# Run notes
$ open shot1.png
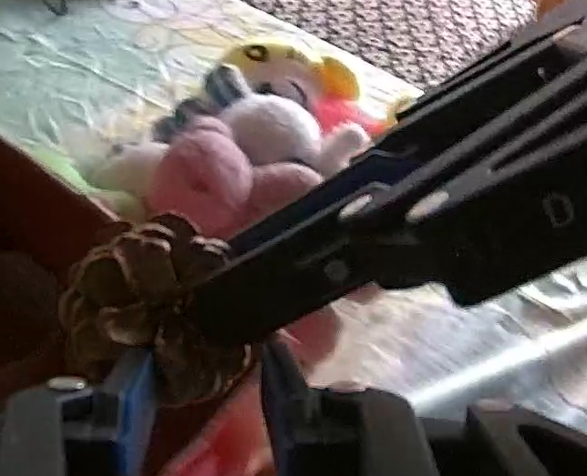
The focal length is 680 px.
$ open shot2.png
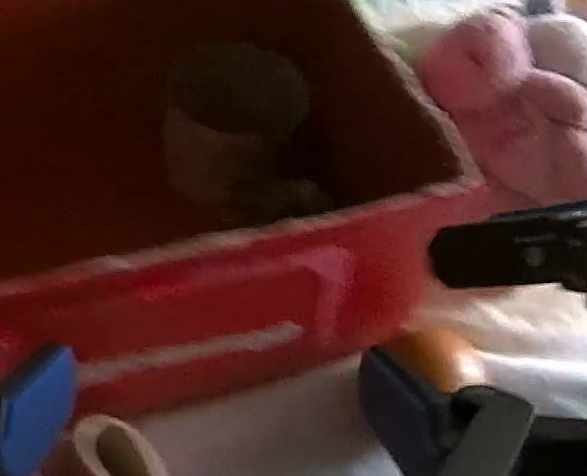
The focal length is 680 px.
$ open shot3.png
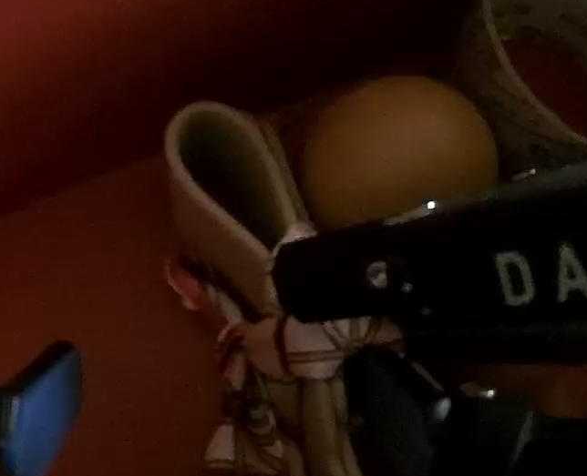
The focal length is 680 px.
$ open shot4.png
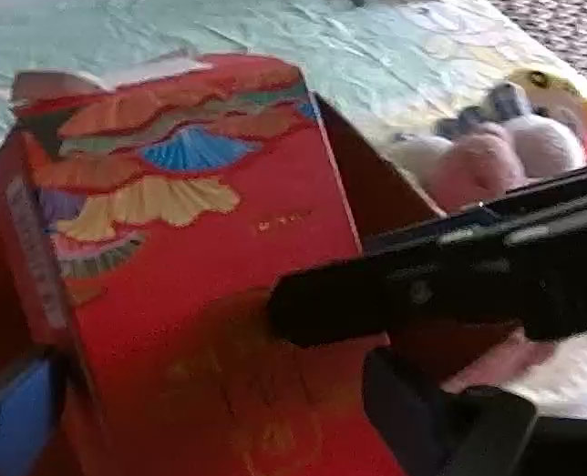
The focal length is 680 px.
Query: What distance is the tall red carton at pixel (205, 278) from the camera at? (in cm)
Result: 15.2
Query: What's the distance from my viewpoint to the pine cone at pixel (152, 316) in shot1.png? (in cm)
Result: 14.9
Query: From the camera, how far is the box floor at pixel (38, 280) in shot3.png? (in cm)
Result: 21.1
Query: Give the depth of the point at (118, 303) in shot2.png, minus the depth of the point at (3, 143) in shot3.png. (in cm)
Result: 5.0
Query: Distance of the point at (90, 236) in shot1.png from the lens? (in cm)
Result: 30.7
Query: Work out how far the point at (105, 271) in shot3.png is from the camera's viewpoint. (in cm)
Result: 21.4
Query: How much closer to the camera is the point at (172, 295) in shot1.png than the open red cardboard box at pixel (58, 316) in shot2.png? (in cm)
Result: 6.8
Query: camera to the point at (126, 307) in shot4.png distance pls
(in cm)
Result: 14.3
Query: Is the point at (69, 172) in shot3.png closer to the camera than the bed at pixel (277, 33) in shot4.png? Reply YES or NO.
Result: YES
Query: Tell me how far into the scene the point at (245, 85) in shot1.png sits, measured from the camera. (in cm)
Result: 48.5
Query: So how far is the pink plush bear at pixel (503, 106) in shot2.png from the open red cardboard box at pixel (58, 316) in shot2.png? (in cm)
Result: 26.5
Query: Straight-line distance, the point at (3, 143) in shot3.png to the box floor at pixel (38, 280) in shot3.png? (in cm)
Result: 5.4
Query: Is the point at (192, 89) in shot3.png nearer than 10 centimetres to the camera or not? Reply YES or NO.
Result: NO
